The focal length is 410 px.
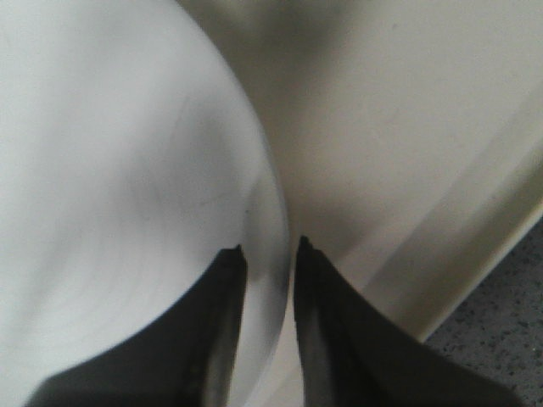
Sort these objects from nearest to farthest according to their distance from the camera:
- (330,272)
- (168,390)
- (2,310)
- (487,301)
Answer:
(168,390) < (330,272) < (487,301) < (2,310)

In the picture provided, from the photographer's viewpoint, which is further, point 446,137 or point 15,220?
point 15,220

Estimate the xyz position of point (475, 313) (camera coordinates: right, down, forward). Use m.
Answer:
(0.062, 0.039, 0.128)

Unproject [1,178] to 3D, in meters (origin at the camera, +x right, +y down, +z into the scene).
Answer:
(-0.090, -0.002, 0.140)

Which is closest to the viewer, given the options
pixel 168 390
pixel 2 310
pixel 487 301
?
pixel 168 390

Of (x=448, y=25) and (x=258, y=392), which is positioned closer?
(x=448, y=25)

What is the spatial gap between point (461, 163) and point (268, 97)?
0.195 feet

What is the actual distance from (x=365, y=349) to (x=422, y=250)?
0.06 metres

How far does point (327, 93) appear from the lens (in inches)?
4.79

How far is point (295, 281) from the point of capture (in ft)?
0.40

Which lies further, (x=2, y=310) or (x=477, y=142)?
(x=2, y=310)

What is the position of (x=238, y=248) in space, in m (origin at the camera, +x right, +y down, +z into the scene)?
(-0.010, 0.020, 0.128)

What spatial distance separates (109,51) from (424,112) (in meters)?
0.10

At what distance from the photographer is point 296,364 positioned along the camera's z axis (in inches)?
5.47

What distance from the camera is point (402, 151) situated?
0.403ft

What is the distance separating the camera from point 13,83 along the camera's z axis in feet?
0.44

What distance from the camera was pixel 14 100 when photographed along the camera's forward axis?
5.28 inches

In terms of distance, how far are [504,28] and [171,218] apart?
112 mm

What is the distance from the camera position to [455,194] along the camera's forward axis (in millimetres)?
123

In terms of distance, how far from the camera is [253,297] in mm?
136

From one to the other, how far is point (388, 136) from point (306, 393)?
0.07 m

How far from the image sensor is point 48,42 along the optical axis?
128mm

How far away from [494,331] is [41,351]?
151 millimetres
